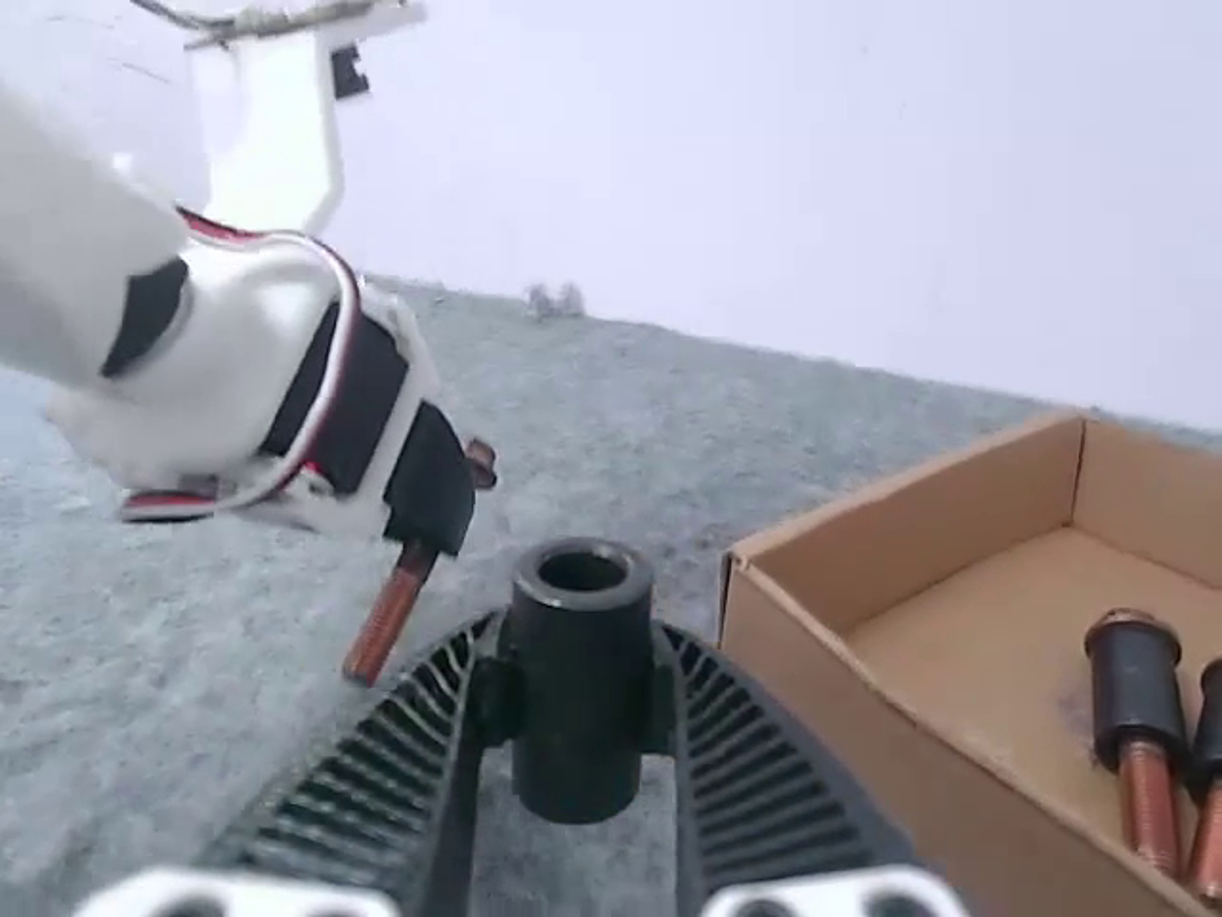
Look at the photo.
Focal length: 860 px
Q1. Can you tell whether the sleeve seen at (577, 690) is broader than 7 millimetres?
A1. Yes.

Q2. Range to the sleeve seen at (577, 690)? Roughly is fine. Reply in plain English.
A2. About 108 millimetres from the camera.

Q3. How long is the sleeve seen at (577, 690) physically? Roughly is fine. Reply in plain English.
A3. About 38 millimetres.

